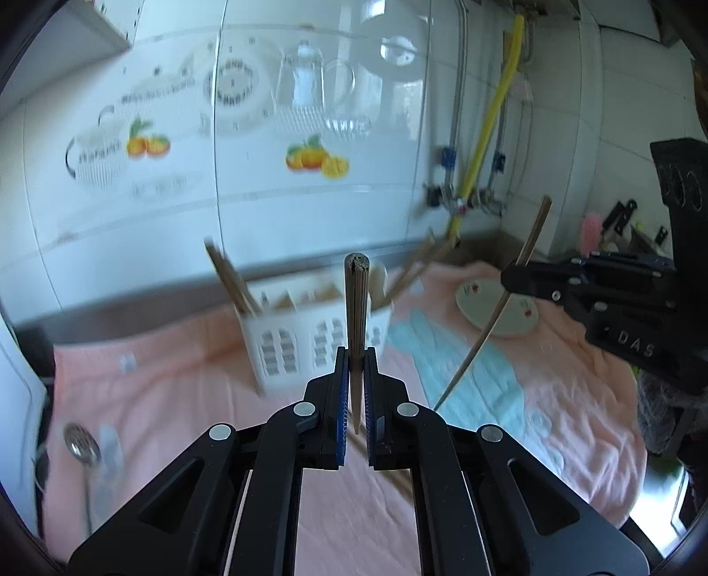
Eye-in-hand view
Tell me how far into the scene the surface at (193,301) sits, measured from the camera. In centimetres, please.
35.3 centimetres

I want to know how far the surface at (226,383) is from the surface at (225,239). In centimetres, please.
20.8 centimetres

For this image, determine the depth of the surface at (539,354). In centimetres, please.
42.2 centimetres

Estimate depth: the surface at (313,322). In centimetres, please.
29.4 centimetres

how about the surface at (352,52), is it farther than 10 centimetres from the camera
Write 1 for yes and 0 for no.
1

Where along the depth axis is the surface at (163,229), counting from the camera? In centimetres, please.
30.2 centimetres

